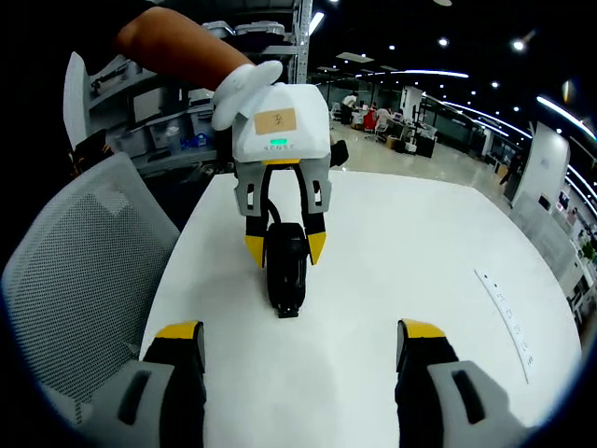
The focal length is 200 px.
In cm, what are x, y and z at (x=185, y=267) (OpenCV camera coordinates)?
(-18.3, 5.8, 26.7)

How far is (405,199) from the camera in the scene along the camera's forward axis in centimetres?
48.7

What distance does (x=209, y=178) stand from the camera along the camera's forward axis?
129.6 centimetres

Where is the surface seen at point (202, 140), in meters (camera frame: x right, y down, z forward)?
(-0.612, -0.558, 1.019)

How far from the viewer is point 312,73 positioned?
171.90 inches

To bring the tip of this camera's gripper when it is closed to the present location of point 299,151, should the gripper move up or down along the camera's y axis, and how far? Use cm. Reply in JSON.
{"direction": "up", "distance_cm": 11.2}

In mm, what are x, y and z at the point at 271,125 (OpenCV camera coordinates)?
(-19, -66, 110)

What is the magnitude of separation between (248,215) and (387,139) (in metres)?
4.506

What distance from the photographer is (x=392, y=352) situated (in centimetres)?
18.3

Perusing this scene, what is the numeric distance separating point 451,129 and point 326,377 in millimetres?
6597

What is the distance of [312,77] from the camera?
4445mm

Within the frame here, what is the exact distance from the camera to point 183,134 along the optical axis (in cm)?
100.4

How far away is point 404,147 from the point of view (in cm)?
360.0

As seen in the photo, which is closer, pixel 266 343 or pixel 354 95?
pixel 266 343

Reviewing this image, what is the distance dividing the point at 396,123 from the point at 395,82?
2.119 m

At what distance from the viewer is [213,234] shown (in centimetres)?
33.3

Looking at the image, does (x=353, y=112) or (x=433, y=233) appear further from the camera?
(x=353, y=112)

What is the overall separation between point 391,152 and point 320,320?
13.703 feet

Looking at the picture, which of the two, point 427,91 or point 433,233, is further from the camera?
point 427,91

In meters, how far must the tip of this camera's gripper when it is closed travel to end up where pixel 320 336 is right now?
0.101

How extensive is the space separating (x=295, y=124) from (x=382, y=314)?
23.9 cm

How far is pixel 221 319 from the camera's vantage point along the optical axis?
0.210 metres

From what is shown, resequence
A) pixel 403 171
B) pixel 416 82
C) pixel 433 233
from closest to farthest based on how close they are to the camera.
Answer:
1. pixel 433 233
2. pixel 403 171
3. pixel 416 82

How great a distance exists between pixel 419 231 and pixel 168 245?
0.511 m

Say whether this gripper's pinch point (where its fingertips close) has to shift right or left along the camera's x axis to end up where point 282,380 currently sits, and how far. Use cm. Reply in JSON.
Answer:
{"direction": "left", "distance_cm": 2.4}

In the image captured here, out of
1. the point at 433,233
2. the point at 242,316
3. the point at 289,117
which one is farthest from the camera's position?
the point at 433,233

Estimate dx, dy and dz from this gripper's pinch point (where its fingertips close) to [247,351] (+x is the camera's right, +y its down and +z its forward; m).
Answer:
(-0.064, 0.072, 0.057)
